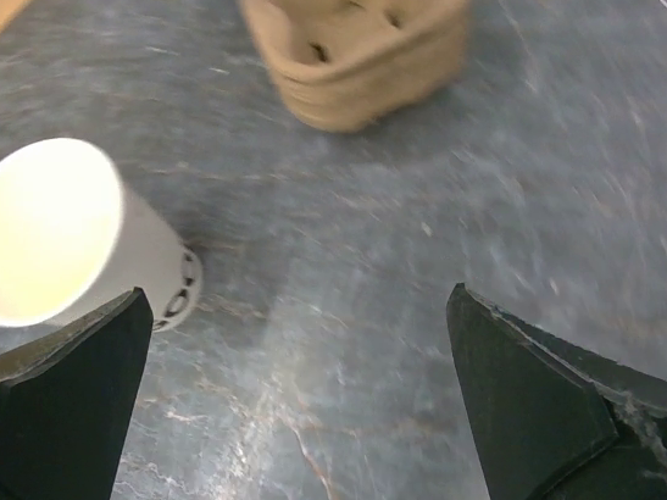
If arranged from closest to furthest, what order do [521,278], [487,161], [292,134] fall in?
[521,278] → [487,161] → [292,134]

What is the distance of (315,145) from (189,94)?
0.353ft

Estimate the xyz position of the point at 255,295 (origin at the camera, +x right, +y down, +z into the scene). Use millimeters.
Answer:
(-47, 27, 313)

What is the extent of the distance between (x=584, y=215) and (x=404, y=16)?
0.15 meters

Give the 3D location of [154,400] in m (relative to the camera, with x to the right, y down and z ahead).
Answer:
(-0.106, 0.089, 0.306)

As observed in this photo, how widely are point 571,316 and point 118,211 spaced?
22.3 cm

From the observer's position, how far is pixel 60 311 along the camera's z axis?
0.686 ft

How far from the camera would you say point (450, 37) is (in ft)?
0.84

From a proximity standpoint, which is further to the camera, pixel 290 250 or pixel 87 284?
pixel 290 250

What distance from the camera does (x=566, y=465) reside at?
0.09 meters

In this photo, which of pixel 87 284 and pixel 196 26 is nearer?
pixel 87 284

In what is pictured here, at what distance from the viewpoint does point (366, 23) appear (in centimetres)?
30.5

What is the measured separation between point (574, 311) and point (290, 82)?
18.4 cm

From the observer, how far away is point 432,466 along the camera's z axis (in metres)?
0.27

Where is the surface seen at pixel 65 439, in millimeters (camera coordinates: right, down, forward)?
(-50, 35, 95)

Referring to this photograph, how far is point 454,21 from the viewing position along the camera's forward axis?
0.819 feet

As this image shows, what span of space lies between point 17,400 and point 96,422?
33mm

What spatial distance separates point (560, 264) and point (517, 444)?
19.8cm

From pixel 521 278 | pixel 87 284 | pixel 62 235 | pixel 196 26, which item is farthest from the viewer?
pixel 196 26

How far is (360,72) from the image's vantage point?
24.9 cm

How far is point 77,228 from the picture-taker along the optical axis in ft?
0.76

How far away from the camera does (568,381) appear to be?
87mm

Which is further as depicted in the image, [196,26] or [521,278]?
[196,26]
